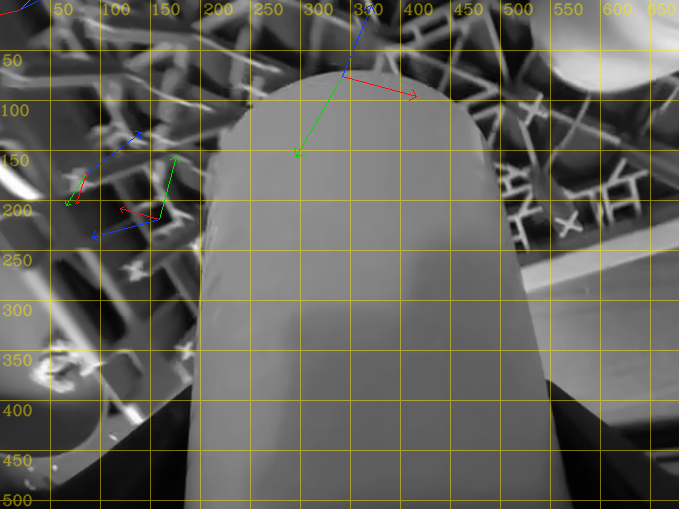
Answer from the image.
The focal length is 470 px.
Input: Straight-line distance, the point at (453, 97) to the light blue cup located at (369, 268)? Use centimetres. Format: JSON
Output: {"estimate_cm": 21.6}
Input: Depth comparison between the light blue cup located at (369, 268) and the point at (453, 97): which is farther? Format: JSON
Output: {"estimate": "point at (453, 97)"}
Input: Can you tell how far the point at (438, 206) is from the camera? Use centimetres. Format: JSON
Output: {"estimate_cm": 8.3}
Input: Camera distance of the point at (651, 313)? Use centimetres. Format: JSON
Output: {"estimate_cm": 29.7}
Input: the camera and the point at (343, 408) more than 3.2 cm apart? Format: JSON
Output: {"estimate": true}
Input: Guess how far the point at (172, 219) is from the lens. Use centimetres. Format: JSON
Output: {"estimate_cm": 33.8}
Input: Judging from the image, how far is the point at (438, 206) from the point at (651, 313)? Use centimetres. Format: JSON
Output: {"estimate_cm": 29.2}
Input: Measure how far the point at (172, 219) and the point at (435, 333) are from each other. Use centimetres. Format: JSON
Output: {"estimate_cm": 30.0}
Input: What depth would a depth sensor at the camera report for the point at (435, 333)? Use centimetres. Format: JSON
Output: {"estimate_cm": 7.1}
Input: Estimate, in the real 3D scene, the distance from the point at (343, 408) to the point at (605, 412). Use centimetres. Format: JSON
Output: {"estimate_cm": 4.5}
